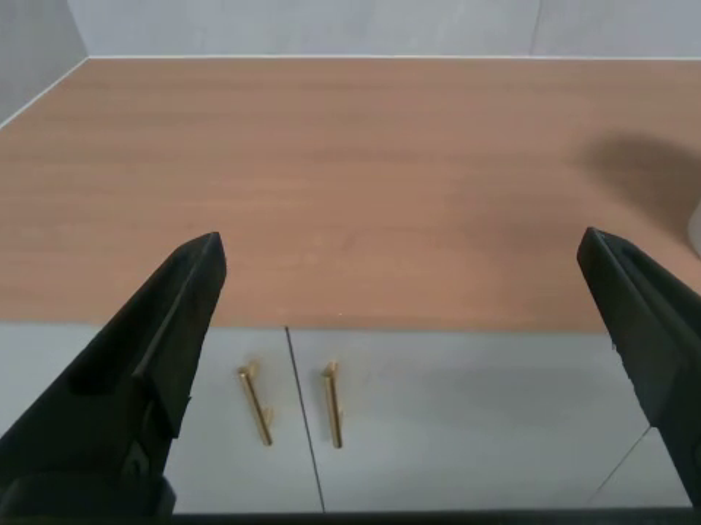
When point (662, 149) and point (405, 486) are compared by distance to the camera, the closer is point (662, 149).
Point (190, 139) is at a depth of 63.6 centimetres.
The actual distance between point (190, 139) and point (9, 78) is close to 30.3 centimetres.
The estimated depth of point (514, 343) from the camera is 41.0 centimetres.
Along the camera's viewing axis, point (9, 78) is 69.8 centimetres out.
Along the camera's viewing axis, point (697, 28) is 78.9 centimetres out.
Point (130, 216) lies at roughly 51.4 centimetres from the camera.
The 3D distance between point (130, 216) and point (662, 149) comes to 64.7 centimetres.
